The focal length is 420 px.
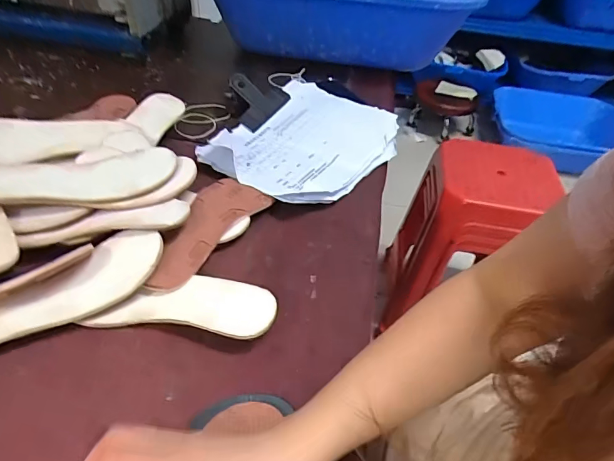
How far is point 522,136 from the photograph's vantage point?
2018 mm

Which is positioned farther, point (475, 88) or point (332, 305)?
point (475, 88)

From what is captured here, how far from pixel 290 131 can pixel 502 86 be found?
1887mm

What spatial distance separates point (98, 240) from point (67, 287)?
61 millimetres

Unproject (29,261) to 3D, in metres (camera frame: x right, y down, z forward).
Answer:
(-0.294, 0.033, 0.446)

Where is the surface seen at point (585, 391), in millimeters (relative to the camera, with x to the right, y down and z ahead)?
(111, 64, 168)

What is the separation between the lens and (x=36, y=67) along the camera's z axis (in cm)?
80.1

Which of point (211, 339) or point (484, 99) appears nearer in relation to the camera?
point (211, 339)

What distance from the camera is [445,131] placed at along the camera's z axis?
2021 millimetres

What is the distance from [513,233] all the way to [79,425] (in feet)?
2.81

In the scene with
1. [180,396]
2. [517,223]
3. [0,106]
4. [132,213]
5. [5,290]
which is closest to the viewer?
[180,396]

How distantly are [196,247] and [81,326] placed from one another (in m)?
0.14

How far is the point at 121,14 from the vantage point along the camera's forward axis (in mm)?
781

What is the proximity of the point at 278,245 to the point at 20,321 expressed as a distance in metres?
0.27

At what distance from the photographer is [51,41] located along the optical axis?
2.760 feet

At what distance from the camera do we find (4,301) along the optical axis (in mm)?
399

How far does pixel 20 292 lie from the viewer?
1.344 feet

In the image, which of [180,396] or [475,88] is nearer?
[180,396]

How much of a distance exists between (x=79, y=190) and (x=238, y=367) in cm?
27.3

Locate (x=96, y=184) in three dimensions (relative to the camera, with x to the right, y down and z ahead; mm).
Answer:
(-244, -53, 489)

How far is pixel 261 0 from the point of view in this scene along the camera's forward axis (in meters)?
0.77

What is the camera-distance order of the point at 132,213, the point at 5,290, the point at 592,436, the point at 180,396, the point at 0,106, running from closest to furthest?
1. the point at 592,436
2. the point at 180,396
3. the point at 5,290
4. the point at 132,213
5. the point at 0,106

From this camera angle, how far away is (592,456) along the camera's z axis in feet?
0.53
